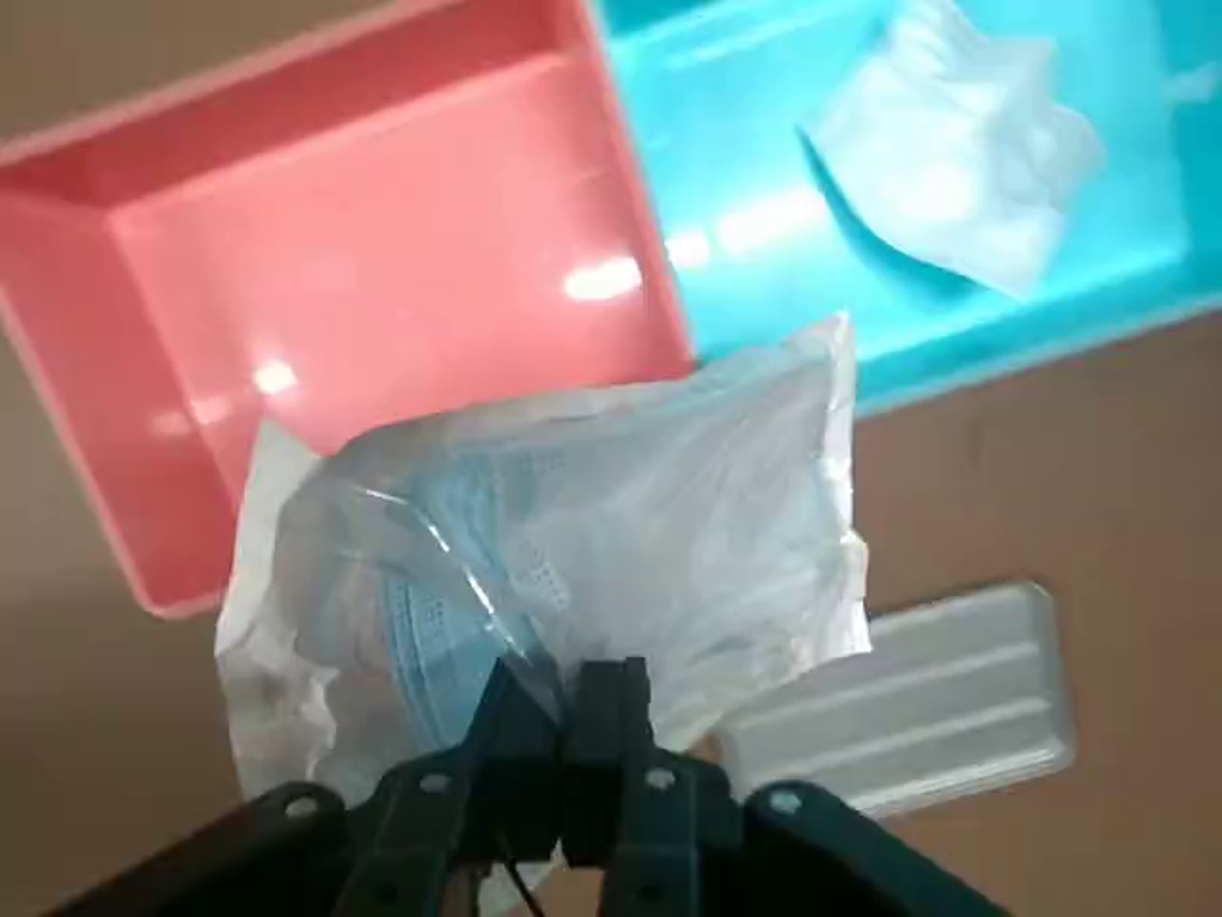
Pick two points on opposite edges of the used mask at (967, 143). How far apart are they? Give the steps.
Real size ≈ 14.5 cm
Edge pixels: (844, 84), (1070, 194)
Size in pixels = √((1070 − 844)² + (194 − 84)²) = 251 px
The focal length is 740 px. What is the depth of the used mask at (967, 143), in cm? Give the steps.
Depth = focal length × real size ÷ size in pixels = 740 × 14.5 ÷ 251 = 42.7 cm
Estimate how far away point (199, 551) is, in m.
0.452
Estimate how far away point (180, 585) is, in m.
0.418
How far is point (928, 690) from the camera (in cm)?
50.7
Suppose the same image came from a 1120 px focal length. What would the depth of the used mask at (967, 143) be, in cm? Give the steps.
Depth = focal length × real size ÷ size in pixels = 1120 × 14.5 ÷ 251 = 64.7 cm
